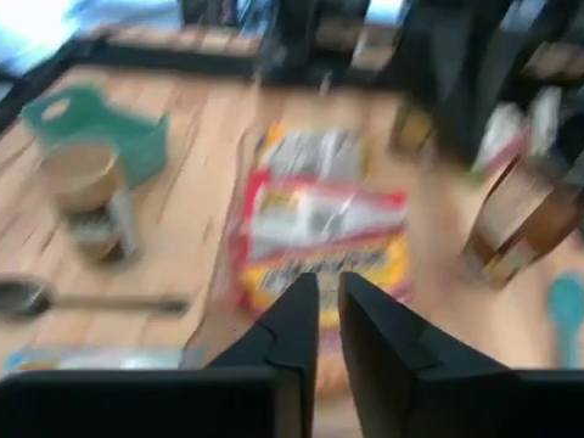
Does the camera see pixel (x=111, y=195) at a greater distance than pixel (x=434, y=402)?
(a) Yes (b) No
a

how far away is pixel (x=517, y=157) from pixel (x=571, y=343)
(a) 2.1cm (b) 17.5cm (c) 8.6cm (d) 4.2cm
b

Pixel (x=499, y=159) vs pixel (x=571, y=343): how much deeper into the scene is the first?
(a) 26.7cm (b) 15.2cm
b

depth of pixel (x=517, y=157)
(a) 61.2cm (b) 35.2cm
b

Distance, pixel (x=579, y=66) to pixel (x=499, y=159)?
(a) 40.7cm (b) 27.8cm
b

